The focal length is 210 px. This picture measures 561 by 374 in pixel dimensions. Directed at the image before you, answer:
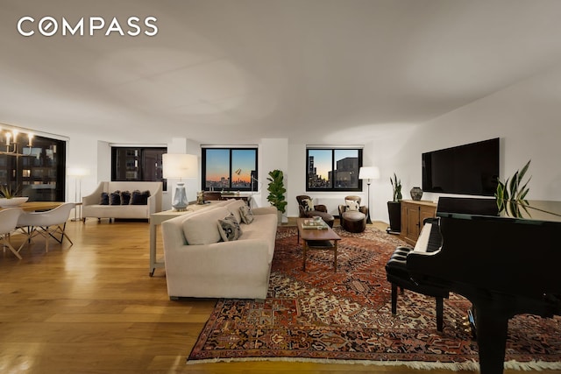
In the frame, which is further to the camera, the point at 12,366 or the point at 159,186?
the point at 159,186

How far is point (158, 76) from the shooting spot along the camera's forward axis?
8.67 feet

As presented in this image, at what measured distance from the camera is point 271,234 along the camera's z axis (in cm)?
298

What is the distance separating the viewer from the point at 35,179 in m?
5.70

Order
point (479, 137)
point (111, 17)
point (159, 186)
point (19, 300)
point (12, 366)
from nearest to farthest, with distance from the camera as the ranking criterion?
point (12, 366) < point (111, 17) < point (19, 300) < point (479, 137) < point (159, 186)

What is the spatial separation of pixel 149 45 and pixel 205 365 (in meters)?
2.71

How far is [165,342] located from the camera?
1600 mm

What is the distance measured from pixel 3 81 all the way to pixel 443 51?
5214 millimetres

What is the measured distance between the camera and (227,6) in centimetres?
159

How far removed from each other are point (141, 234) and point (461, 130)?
6686mm

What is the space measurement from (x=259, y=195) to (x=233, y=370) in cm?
581

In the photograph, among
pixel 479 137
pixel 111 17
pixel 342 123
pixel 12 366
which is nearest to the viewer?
pixel 12 366

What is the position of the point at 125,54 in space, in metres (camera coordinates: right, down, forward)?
(-1.59, -1.36, 2.21)

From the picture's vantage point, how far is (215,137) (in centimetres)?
638

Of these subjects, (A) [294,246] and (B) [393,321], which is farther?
(A) [294,246]

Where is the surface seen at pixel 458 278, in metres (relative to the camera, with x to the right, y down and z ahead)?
(1.00, 0.51, 1.21)

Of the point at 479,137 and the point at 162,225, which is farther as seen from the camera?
the point at 479,137

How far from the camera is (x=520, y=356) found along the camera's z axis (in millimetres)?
1469

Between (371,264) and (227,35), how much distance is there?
3279 mm

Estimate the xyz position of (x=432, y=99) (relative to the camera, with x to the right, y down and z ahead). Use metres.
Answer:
(2.36, -1.36, 3.33)

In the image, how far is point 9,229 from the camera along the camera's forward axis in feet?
9.95

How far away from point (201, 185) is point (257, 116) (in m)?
4.35

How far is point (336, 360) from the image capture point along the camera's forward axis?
1.44m
